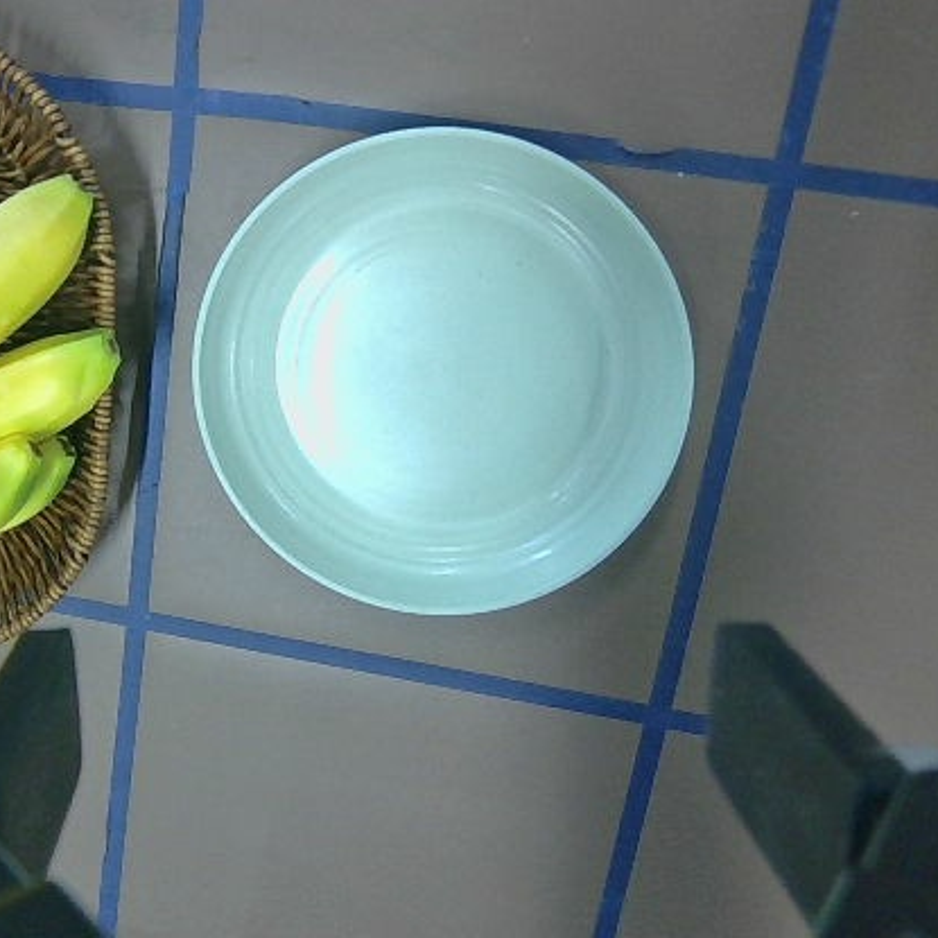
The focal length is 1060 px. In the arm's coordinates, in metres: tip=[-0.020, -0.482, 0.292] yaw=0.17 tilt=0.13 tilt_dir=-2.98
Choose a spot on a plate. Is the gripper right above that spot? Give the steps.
Plate: at (446, 360)
Where the gripper would land: (449, 346)
Offset right in the image ≈ -0.001 m
Offset up in the image ≈ -0.006 m
Image right, in the arm's axes = (cos(yaw), sin(yaw)) = (cos(0.17), sin(0.17)) = (0.986, 0.169)
Image up, in the arm's axes = (-sin(yaw), cos(yaw)) = (-0.169, 0.986)
Move = offset right × image right + offset up × image up = -0.001 × (0.986, 0.169) + (-0.006) × (-0.169, 0.986) = (0.000, -0.006) m
New position = tip + move = (-0.020, -0.482) + (0.000, -0.006) = (-0.020, -0.488) m
Length of the move = √(0.000² + (-0.006)²) = 0.006 m
Lined up (within 0.02 m)? 0.006 < 0.02, so yes
